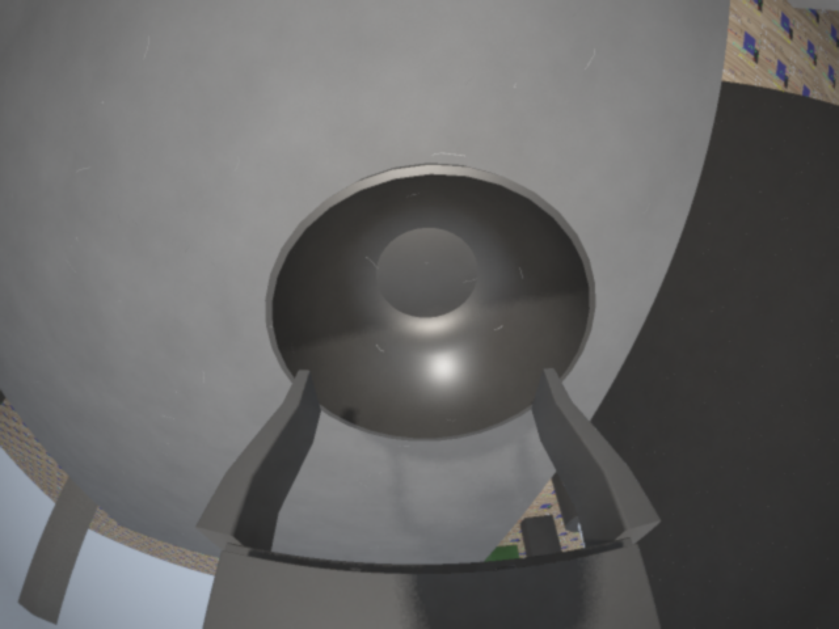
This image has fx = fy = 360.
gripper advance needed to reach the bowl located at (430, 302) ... 7.9 cm
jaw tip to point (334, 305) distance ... 8.0 cm
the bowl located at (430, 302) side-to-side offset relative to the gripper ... Right: 0.4 cm
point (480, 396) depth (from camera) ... 19.7 cm
